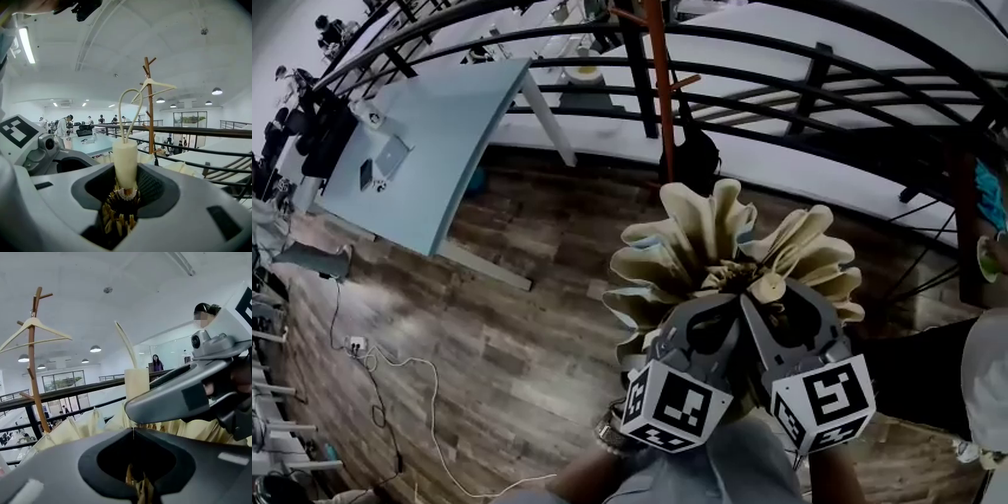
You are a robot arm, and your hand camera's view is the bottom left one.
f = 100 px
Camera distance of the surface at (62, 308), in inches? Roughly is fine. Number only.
94

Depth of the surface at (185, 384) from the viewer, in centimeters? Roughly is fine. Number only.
6

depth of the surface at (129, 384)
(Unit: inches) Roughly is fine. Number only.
4

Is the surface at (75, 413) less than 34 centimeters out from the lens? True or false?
False.

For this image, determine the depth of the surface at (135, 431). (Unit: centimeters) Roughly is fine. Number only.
9

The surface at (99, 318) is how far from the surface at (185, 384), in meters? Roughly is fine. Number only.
3.87

